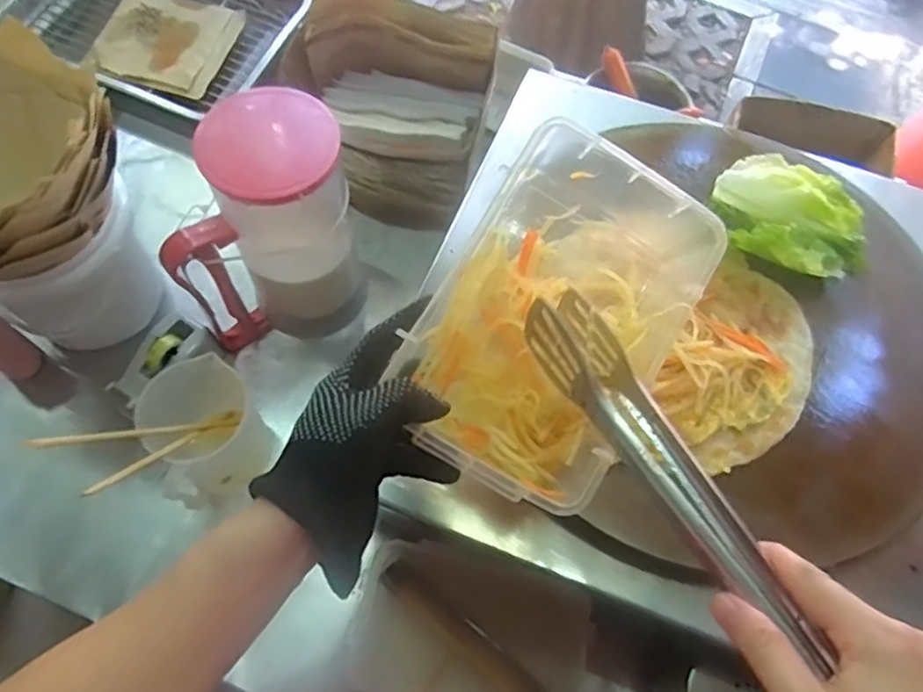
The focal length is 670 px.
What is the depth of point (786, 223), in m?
0.529
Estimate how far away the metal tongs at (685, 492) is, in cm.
34.8
